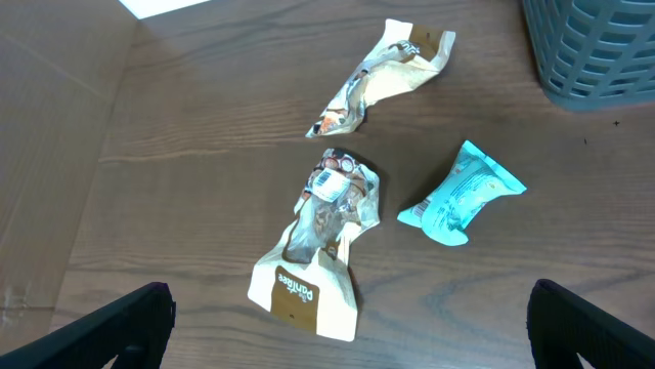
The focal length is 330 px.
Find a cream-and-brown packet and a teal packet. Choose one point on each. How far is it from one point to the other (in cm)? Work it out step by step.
Cream-and-brown packet: pixel (301, 285), depth ≈ 37.7 cm
Teal packet: pixel (478, 180), depth ≈ 35.5 cm
Offset in the image plane ≈ 22.5 cm
Depth offset = 37.7 - 35.5 = 2.2 cm
Distance = √(offset in the image plane² + depth offset²) = √(22.5² + 2.2²) = 22.6 cm
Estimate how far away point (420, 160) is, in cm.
42.7
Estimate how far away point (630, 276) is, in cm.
32.4
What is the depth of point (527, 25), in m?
0.412
